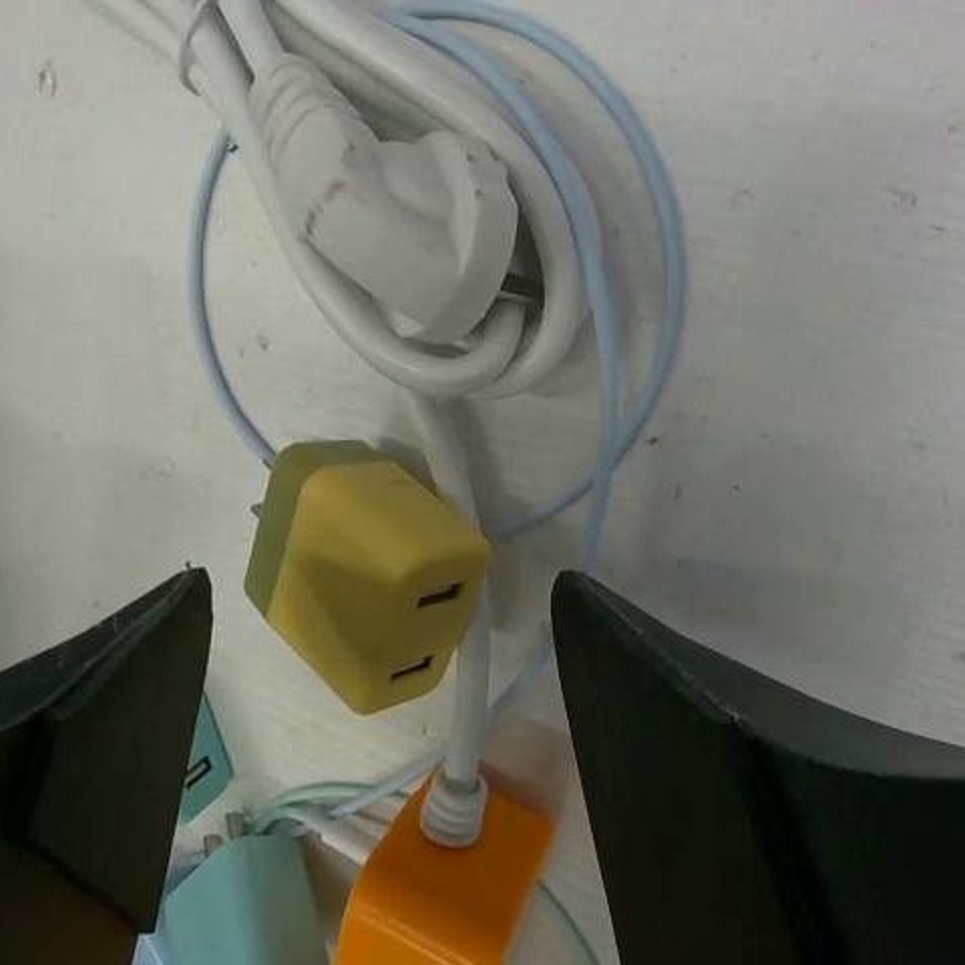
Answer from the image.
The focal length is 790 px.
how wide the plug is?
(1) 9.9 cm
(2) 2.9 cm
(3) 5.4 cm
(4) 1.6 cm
(3) 5.4 cm
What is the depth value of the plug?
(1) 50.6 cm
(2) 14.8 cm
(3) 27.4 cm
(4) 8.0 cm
(2) 14.8 cm
